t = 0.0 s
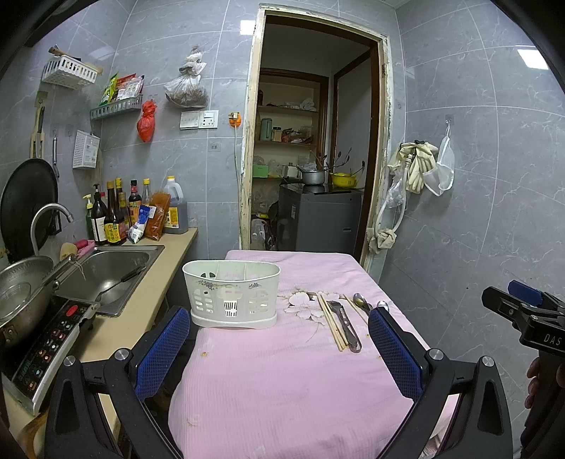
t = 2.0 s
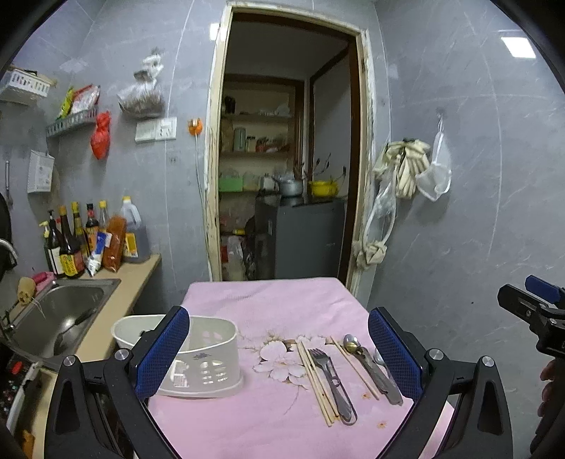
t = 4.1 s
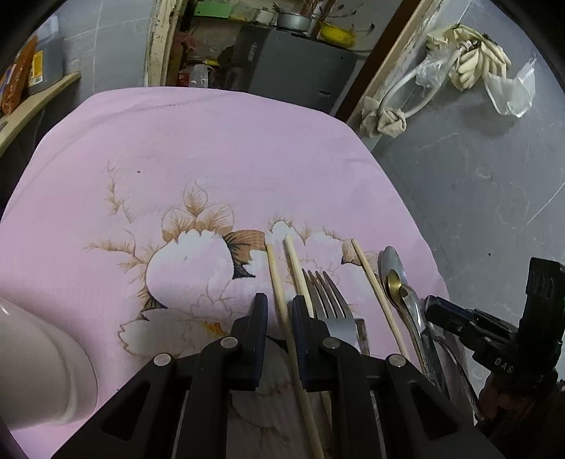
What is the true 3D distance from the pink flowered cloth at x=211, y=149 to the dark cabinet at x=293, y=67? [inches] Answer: 35.3 inches
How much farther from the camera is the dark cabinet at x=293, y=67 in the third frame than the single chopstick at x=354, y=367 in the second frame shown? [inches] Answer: 15.0 inches
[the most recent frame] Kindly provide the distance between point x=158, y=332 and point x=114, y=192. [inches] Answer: 4.0 inches
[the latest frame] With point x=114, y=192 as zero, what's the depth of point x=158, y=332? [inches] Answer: -1.0 inches
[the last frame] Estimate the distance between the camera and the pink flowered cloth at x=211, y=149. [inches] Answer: 6.8 inches
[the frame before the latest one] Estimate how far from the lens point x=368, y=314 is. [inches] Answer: 20.0 inches
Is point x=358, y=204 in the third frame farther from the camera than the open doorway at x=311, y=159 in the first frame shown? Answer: no
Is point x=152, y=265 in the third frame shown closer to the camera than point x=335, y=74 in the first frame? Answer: yes
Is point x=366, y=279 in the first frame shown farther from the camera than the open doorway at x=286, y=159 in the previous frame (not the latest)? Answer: no
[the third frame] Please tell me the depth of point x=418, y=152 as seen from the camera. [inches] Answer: 23.3 inches
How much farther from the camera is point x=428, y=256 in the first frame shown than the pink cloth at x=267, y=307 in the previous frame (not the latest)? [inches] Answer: 13.0 inches
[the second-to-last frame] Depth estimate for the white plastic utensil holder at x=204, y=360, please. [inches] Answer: 9.5 inches
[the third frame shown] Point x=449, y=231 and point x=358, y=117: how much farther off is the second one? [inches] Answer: 5.0 inches
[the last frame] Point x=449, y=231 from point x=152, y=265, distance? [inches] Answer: 29.1 inches
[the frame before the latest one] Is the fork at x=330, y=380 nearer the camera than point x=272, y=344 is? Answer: yes
